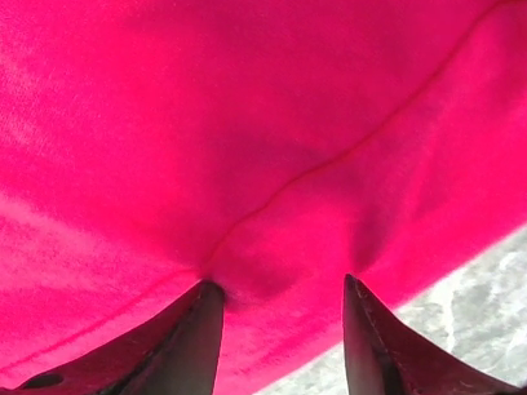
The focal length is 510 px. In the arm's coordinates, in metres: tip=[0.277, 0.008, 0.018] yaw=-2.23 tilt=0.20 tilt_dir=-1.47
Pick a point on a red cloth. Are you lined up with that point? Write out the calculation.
Red cloth: at (129, 111)
Spot straight below the gripper: (280, 286)
Gap right in the image: about -0.031 m
Gap up in the image: about 0.057 m
Image right, in the arm's axes = (cos(yaw), sin(yaw)) = (cos(-2.23), sin(-2.23)) = (-0.612, -0.790)
Image up, in the arm's axes = (-sin(yaw), cos(yaw)) = (0.790, -0.612)
Move = gap right * image right + gap up * image up = -0.031 * (-0.612, -0.790) + 0.057 * (0.790, -0.612) = (0.064, -0.010) m
New position = tip + move = (0.277, 0.008) + (0.064, -0.010) = (0.341, -0.002) m
Length of the move = sqrt(0.064^2 + (-0.010)^2) = 0.065 m
Lined up (within 0.02 m)? 0.065 >= 0.02, so no
